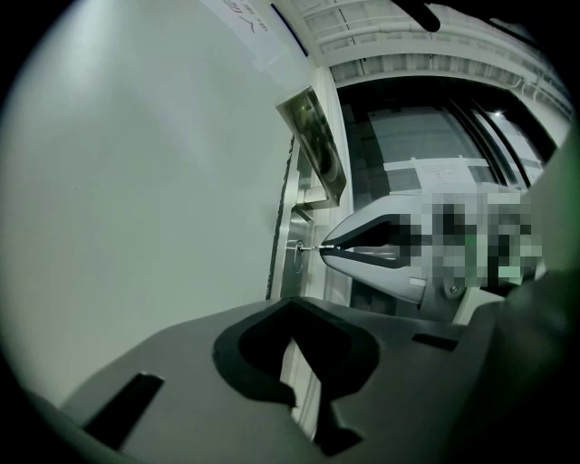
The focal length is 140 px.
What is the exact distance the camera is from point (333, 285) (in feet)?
0.669

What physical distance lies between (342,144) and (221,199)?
0.367 meters

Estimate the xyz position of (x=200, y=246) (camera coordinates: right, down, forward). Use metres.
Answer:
(-0.057, 0.009, 0.079)

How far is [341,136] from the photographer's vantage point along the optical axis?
0.333 metres

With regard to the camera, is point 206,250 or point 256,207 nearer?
point 206,250

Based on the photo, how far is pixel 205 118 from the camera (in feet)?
0.242

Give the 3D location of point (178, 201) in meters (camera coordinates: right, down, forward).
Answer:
(-0.065, -0.018, 0.066)

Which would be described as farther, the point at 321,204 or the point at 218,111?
the point at 321,204

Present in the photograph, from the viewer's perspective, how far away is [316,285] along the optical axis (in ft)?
0.606

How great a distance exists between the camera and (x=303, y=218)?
172mm

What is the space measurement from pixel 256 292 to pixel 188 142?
0.428 feet

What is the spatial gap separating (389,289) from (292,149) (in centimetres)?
20.5

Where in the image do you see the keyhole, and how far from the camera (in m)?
(298, 247), 0.161 m

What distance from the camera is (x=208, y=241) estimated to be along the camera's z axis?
8.4 cm

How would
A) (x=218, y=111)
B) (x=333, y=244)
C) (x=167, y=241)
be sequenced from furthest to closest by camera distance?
(x=333, y=244), (x=218, y=111), (x=167, y=241)

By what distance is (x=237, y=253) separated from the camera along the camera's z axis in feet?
0.342

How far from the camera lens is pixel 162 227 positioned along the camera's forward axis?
0.059 m

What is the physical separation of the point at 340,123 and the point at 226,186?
0.459 m
